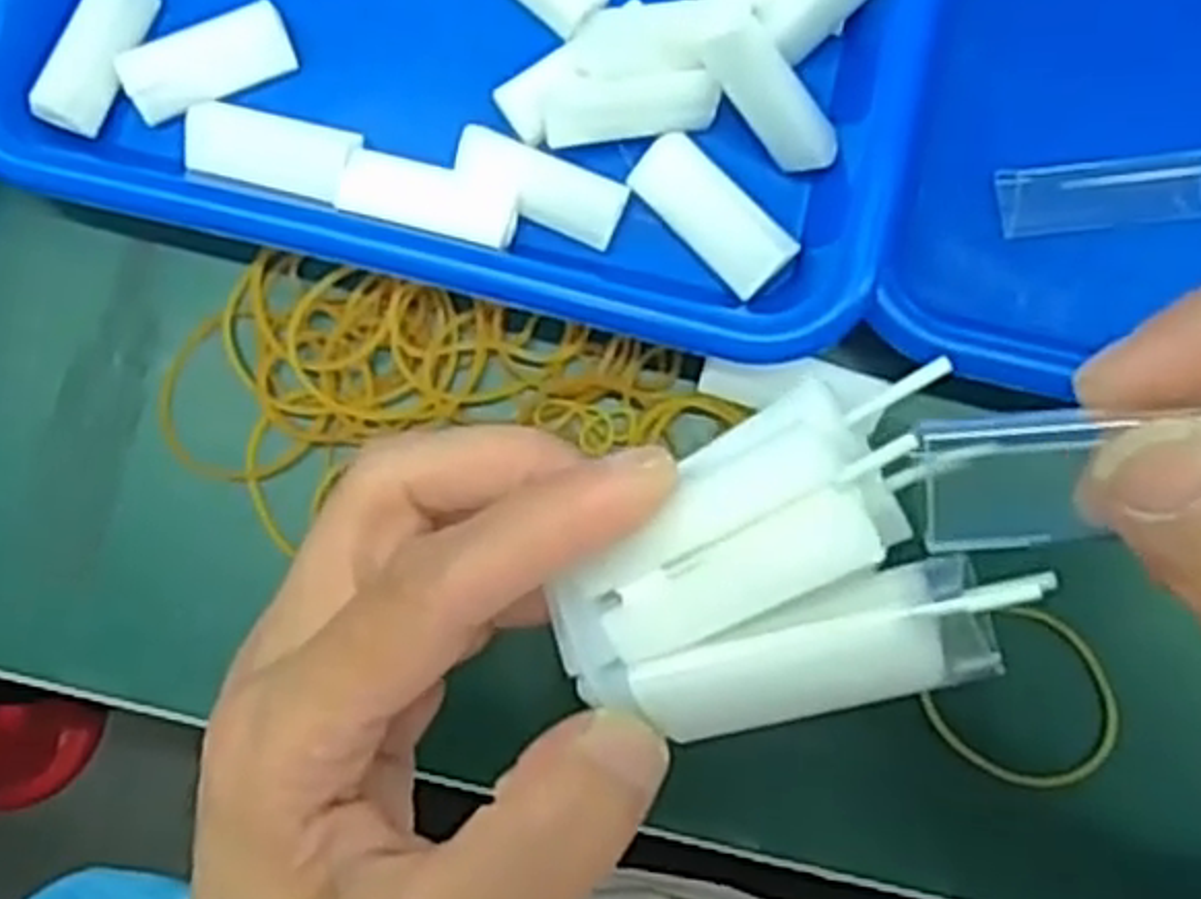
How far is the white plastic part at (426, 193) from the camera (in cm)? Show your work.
Edge pixels: (340, 176), (516, 222)
Actual span ≈ 4.9 cm
Apparent span = √((516 - 340)² + (222 - 176)²) = 182 px
Focal length ≈ 1260 px
Depth = focal length · actual span / apparent span = 1260 · 4.9 / 182 = 33.9 cm
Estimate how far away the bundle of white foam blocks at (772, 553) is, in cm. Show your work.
Edge pixels: (549, 600), (1057, 580)
Actual span ≈ 8.0 cm
Apparent span = √((1057 - 549)² + (600 - 580)²) = 508 px
Depth = focal length · actual span / apparent span = 1260 · 8.0 / 508 = 19.8 cm
